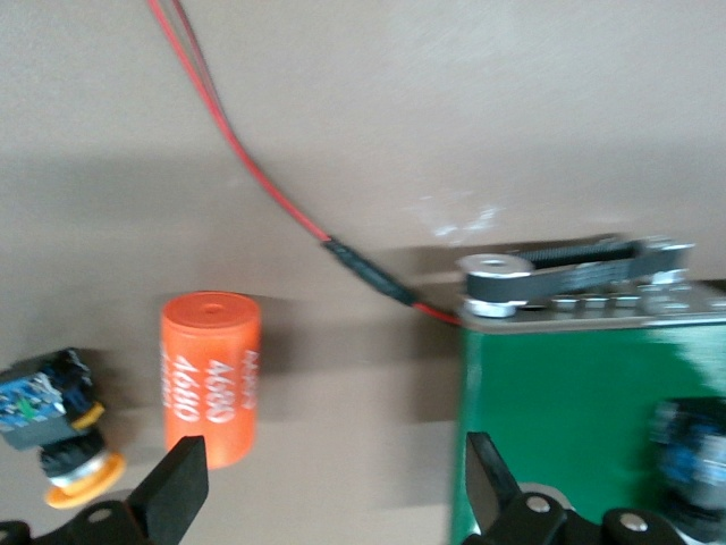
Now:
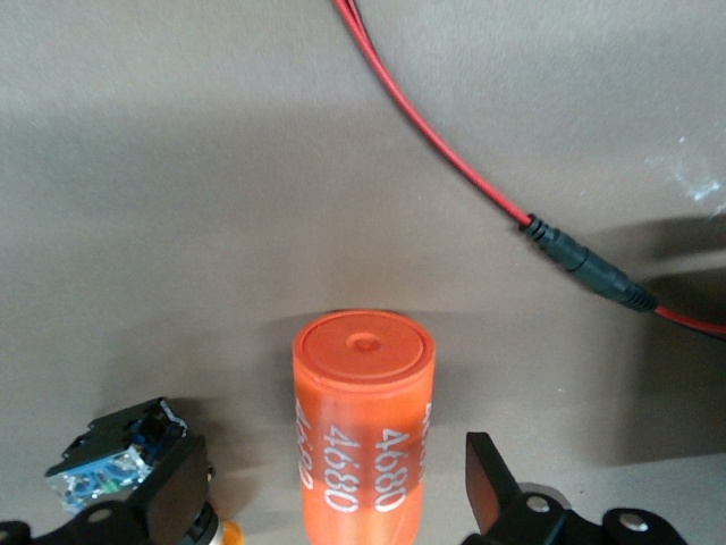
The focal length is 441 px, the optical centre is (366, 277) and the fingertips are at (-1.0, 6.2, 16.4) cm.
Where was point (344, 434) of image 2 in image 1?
[187, 362]
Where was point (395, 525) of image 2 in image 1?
[227, 436]
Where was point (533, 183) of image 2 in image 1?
[333, 216]
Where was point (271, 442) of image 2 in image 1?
[152, 388]
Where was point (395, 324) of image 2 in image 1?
[238, 300]
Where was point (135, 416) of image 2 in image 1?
[49, 357]
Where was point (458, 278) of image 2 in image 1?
[287, 275]
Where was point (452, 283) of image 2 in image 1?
[283, 278]
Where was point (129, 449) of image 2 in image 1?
[41, 375]
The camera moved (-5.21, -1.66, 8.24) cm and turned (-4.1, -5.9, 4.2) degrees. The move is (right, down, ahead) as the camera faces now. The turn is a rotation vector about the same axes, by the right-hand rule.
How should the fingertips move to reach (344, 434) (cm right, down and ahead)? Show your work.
Same point in image 1: (187, 362)
Lens distortion: small
Without the rotation = (187, 362) rotated by (4.1, 5.9, -4.2) degrees = (245, 338)
Shift in x = 245 - 344 = -99 px
Pixels from centre = 245 - 366 = -121 px
Depth = (focal length * move right - pixels from centre * move ahead) / shift = (441 * (-5.21) - (-121) * 8.24) / (-99) = (-2297.61 - (-997.04)) / (-99) = -1300.57 / (-99) = 13.1 cm
Right of the camera = (x - centre x) * depth / focal length = (344 - 366) * 13.1 / 441 = -0.7 cm
Down from the camera = (y - centre y) * depth / focal length = (434 - 277) * 13.1 / 441 = 4.7 cm
Offset = (right, down, depth) - fingertips = (-0.7, 4.7, 13.1) - (-1.0, 6.2, 16.4) = (0.3, -1.5, -3.3) cm
Between the fingers? no
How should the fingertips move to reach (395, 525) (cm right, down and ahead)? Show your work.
Same point in image 1: (227, 436)
Lens distortion: small
Without the rotation = (227, 436) rotated by (4.1, 5.9, -4.2) degrees = (288, 405)
Shift in y = 405 - 525 = -120 px
Pixels from centre = 405 - 277 = 128 px
Depth = (focal length * move down - pixels from centre * move ahead) / shift = (441 * (-1.66) - 128 * 8.24) / (-120) = (-732.06 - 1054.72) / (-120) = -1786.78 / (-120) = 14.9 cm
Right of the camera = (x - centre x) * depth / focal length = (395 - 366) * 14.9 / 441 = 1.0 cm
Down from the camera = (y - centre y) * depth / focal length = (525 - 277) * 14.9 / 441 = 8.4 cm
Offset = (right, down, depth) - fingertips = (1.0, 8.4, 14.9) - (-1.0, 6.2, 16.4) = (2.0, 2.2, -1.5) cm
Between the fingers? no
